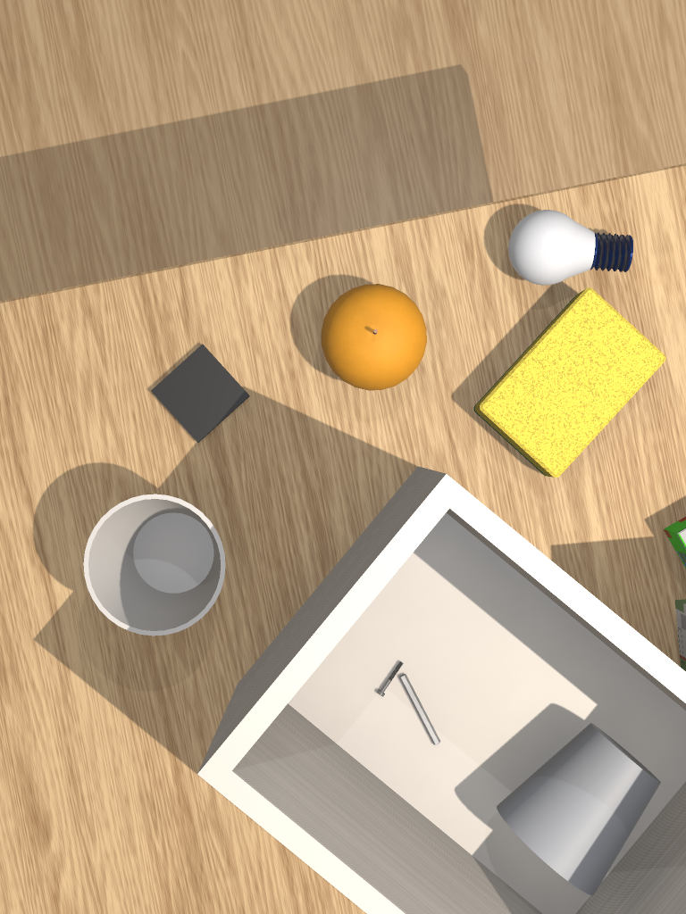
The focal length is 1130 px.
Could you tell me how far apart point column 642, row 890 and the bulb near column 564, row 248 really are? Use a full sentence. Answer: A straight line from point column 642, row 890 to the bulb near column 564, row 248 would be 425 mm long.
Could you tell me how far apart point column 262, row 645 and the cup near column 154, row 565 really are? Use a full sentence. Answer: A straight line from point column 262, row 645 to the cup near column 154, row 565 would be 95 mm long.
Could you tell me how far apart point column 234, row 851 and point column 442, row 128 really are? Use a full sentence. Answer: A straight line from point column 234, row 851 to point column 442, row 128 would be 1196 mm long.
Could you tell me how far apart point column 652, row 161 and point column 330, row 753 really are? Use a full sentence. Answer: A straight line from point column 652, row 161 to point column 330, row 753 would be 1223 mm long.
Given 2000 mm, is the bulb near column 564, row 248 nearer the camera than that? Return a boolean. Answer: True
Report the depth value at the cup near column 154, row 565. Use a full sentence. Answer: In camera coordinates, the cup near column 154, row 565 has a depth of 794 mm.
is point column 652, row 161 further away than 1000 mm from cam
Return a boolean. Answer: True
